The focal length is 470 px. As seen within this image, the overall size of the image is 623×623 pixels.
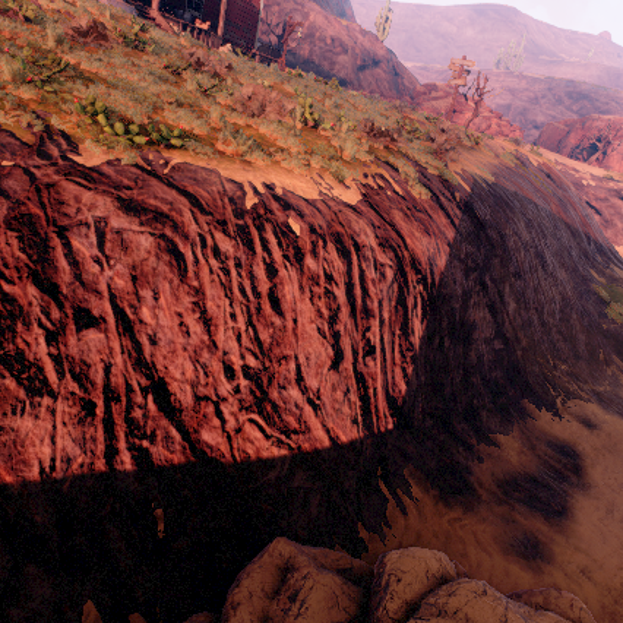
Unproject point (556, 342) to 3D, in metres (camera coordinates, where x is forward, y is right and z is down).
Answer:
(13.24, 7.33, 0.92)

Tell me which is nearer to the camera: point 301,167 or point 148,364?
point 148,364

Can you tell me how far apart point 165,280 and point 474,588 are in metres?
5.00

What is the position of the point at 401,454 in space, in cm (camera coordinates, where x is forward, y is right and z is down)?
(835, 164, 251)

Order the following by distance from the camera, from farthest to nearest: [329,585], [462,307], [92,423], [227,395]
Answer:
[462,307] > [227,395] > [92,423] > [329,585]

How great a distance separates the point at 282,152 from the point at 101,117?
3343mm

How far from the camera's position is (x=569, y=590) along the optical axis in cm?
690

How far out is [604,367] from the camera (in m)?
14.2

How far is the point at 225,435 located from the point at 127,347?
169 centimetres

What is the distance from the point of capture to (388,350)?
853cm

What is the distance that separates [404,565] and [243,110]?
9.09 m

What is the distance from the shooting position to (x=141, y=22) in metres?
13.8

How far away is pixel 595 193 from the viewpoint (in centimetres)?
3270

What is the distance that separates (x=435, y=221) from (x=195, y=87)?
597 centimetres

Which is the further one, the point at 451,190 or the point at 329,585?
the point at 451,190

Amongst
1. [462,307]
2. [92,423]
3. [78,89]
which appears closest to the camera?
[92,423]

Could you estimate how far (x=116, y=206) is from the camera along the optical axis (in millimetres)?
6429

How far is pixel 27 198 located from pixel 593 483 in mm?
11069

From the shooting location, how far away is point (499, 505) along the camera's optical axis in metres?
8.33

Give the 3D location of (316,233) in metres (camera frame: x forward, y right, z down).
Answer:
(7.62, 0.12, -1.30)

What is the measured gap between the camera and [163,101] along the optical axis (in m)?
9.24

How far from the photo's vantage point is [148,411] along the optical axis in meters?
6.16

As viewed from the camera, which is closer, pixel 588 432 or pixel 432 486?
pixel 432 486
